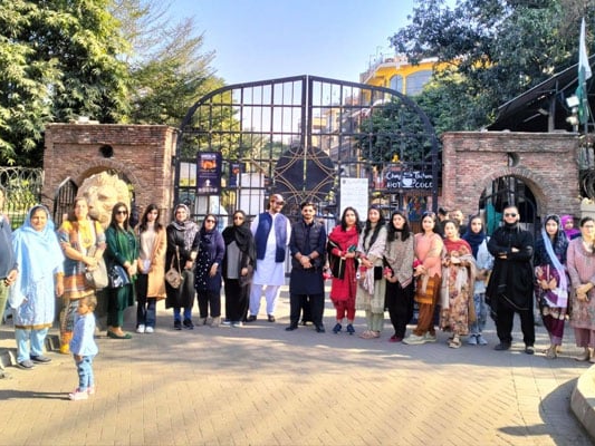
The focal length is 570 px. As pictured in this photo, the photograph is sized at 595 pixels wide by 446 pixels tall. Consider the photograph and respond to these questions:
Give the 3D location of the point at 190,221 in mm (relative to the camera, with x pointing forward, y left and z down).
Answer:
(8473, 1580, -24)

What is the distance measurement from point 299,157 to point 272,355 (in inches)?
291

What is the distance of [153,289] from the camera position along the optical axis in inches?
315

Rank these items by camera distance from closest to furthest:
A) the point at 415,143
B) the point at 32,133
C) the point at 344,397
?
1. the point at 344,397
2. the point at 415,143
3. the point at 32,133

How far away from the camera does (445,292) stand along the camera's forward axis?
7650 mm

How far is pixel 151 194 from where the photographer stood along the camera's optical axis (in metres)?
13.0

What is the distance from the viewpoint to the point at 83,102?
1869 centimetres

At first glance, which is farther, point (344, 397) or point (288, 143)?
point (288, 143)

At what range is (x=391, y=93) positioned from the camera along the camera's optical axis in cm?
1343

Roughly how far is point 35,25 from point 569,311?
57.9 feet

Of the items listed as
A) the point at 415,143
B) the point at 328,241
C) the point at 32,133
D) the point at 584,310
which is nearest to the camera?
the point at 584,310

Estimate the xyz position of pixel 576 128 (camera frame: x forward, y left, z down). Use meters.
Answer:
(14.47, -7.04, -2.38)

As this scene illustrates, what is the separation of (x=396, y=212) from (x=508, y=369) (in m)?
2.51

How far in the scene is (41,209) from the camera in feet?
20.4

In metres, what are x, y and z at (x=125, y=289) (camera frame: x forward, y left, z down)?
(7.61, 2.27, 0.88)

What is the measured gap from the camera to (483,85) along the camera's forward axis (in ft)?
67.2

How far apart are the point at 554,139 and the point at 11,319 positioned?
11.4 meters

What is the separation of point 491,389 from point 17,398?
442cm

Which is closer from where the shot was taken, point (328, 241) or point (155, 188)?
point (328, 241)

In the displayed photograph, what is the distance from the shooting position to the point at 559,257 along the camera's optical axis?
301 inches

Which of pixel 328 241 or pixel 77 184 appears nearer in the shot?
pixel 328 241

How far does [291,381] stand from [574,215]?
9490 mm

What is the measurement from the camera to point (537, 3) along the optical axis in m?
19.6
